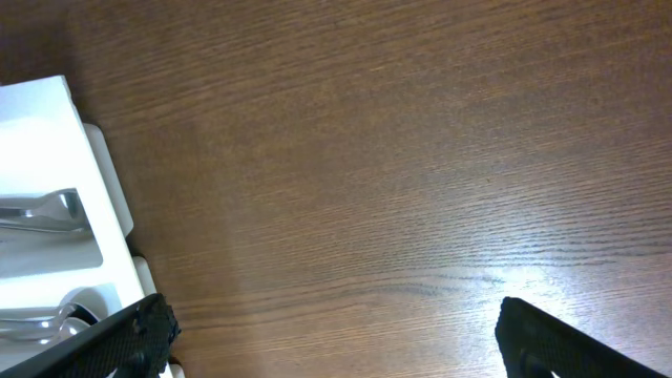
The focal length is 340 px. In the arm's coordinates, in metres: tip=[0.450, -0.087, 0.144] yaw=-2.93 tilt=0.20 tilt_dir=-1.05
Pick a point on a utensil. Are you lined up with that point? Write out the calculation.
Utensil: at (49, 213)
Spot straight below the gripper: (347, 186)
Error right in the image: about -0.227 m
Error up in the image: about -0.026 m
Image right, in the arm's axes = (cos(yaw), sin(yaw)) = (cos(-2.93), sin(-2.93)) = (-0.978, -0.210)
Image up, in the arm's axes = (-sin(yaw), cos(yaw)) = (0.210, -0.978)
Move = error right * image right + error up * image up = -0.227 * (-0.978, -0.210) + (-0.026) * (0.210, -0.978) = (0.217, 0.073) m
New position = tip + move = (0.450, -0.087) + (0.217, 0.073) = (0.667, -0.014) m
Distance to move = sqrt(0.217^2 + 0.073^2) = 0.229 m
Lined up (within 0.02 m)? 0.229 >= 0.02, so no
